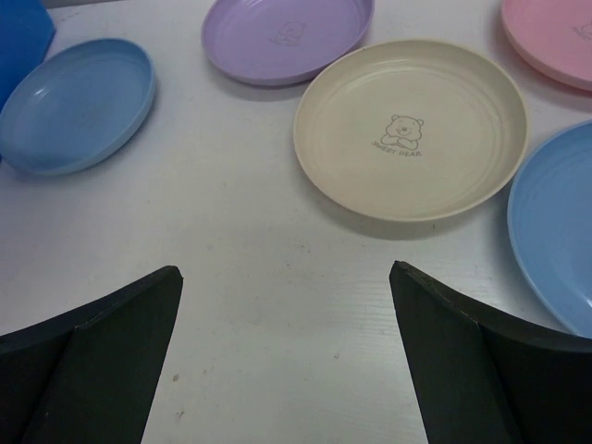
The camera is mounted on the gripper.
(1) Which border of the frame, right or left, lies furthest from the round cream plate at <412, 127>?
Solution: left
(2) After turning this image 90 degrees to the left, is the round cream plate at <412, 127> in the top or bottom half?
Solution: top
